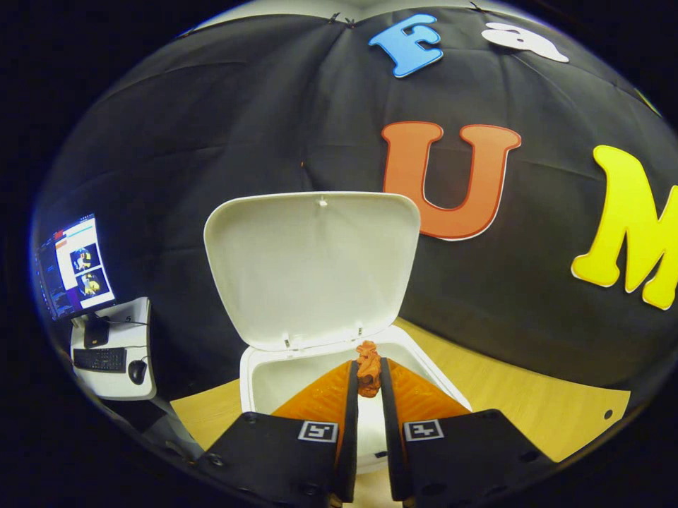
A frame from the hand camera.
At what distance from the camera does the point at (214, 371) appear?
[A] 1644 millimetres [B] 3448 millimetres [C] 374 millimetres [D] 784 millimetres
D
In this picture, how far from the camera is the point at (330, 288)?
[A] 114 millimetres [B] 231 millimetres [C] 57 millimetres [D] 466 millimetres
B
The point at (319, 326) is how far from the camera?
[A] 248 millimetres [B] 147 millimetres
A
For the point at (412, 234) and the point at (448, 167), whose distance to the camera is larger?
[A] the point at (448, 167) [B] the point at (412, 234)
A
